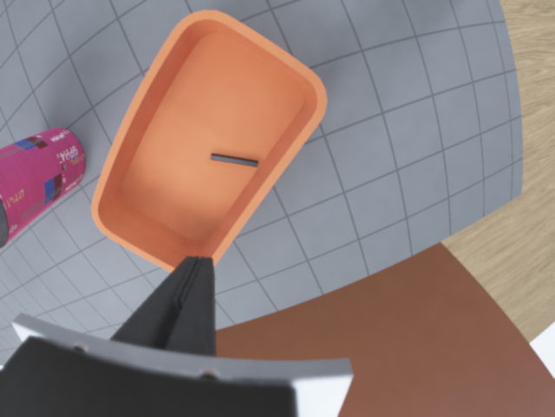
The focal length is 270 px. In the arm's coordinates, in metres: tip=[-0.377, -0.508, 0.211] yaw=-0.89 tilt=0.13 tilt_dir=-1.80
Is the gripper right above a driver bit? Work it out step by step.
Driver bit: at (234, 160)
Spot straight below the gripper: (227, 166)
Offset right in the image ≈ 0.006 m
Offset up in the image ≈ 0.008 m
Image right, in the arm's axes = (cos(yaw), sin(yaw)) = (cos(-0.89), sin(-0.89)) = (0.629, -0.777)
Image up, in the arm's axes = (-sin(yaw), cos(yaw)) = (0.777, 0.629)
Move = offset right × image right + offset up × image up = 0.006 × (0.629, -0.777) + 0.008 × (0.777, 0.629) = (0.010, 0.000) m
New position = tip + move = (-0.377, -0.508) + (0.010, 0.000) = (-0.367, -0.508) m
Distance to move = √(0.010² + 0.000²) = 0.010 m
Lined up (within 0.02 m)? 0.010 < 0.02, so yes
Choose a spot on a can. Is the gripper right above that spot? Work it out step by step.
Can: at (36, 176)
Spot straight below the gripper: (227, 166)
Offset right in the image ≈ -0.142 m
Offset up in the image ≈ 0.023 m (measured in the arm's xy plane; from this camera angle, the point appears below the landing spot)
Image right, in the arm's axes = (cos(yaw), sin(yaw)) = (cos(-0.89), sin(-0.89)) = (0.629, -0.777)
Image up, in the arm's axes = (-sin(yaw), cos(yaw)) = (0.777, 0.629)
Move = offset right × image right + offset up × image up = -0.142 × (0.629, -0.777) + 0.023 × (0.777, 0.629) = (-0.071, 0.125) m
New position = tip + move = (-0.377, -0.508) + (-0.071, 0.125) = (-0.448, -0.383) m
Distance to move = √((-0.071)² + 0.125²) = 0.144 m
Lined up (within 0.02 m)? 0.144 ≥ 0.02, so no
